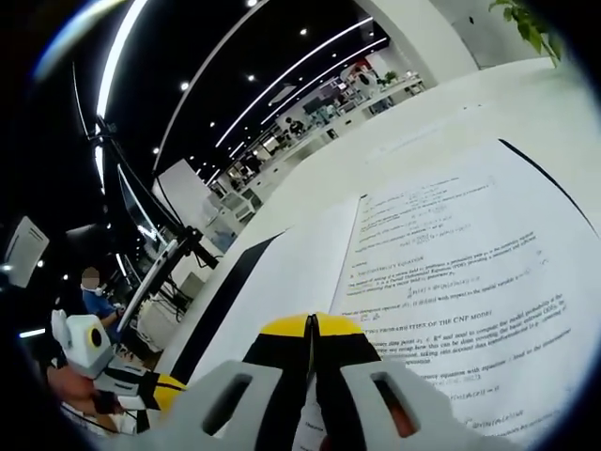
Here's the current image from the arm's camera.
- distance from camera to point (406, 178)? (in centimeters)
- That's 20 centimeters.
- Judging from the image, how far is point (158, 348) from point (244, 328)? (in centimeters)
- Roughly 177 centimeters in a straight line.
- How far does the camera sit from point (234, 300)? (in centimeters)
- Around 27 centimeters.
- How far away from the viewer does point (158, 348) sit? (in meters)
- 1.10 meters, roughly.
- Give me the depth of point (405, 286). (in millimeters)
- Close to 107 millimeters.
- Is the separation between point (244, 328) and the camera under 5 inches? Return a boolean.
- False
